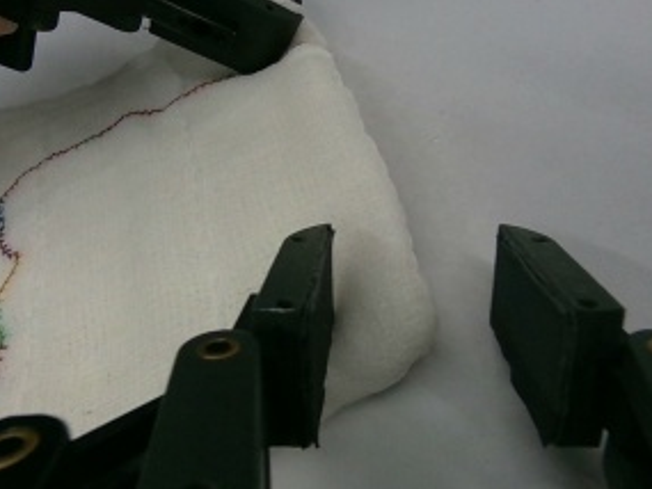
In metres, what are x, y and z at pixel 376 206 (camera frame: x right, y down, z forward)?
(0.010, -0.007, 0.095)

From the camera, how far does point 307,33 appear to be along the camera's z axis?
0.160 m

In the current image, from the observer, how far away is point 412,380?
0.108 meters

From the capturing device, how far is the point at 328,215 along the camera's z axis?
9.9 cm

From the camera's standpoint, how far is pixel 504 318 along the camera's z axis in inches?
3.47

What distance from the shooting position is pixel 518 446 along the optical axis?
0.095 m

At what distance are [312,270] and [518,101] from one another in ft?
0.294

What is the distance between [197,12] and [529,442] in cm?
13.9

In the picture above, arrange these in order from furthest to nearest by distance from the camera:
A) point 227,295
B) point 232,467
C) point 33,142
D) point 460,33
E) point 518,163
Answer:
1. point 33,142
2. point 460,33
3. point 518,163
4. point 227,295
5. point 232,467

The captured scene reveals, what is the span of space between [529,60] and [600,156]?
0.039 metres

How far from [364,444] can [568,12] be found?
134mm

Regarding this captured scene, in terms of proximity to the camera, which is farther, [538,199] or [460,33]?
[460,33]

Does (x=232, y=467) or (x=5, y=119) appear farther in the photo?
(x=5, y=119)

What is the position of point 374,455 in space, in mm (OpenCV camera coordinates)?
(10, 44, 103)

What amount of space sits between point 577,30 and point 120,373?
147 mm

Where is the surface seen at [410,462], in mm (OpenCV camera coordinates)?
(17, 44, 100)

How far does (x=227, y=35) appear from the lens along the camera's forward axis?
149mm

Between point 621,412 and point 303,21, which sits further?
point 303,21

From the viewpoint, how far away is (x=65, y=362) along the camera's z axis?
106 millimetres

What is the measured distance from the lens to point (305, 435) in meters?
0.069

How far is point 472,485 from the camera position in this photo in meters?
0.094

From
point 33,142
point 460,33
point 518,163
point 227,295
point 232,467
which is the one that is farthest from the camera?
point 33,142

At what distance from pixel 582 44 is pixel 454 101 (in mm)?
40
